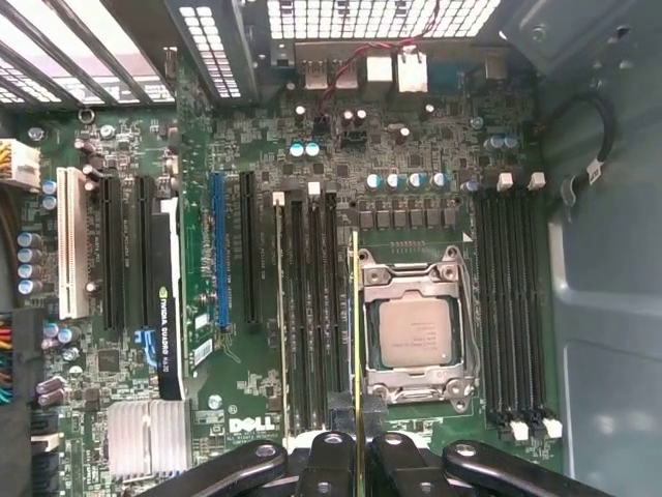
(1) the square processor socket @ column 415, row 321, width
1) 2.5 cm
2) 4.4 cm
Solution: 2
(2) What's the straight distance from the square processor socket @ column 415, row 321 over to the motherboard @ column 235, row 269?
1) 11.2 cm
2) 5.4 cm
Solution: 1
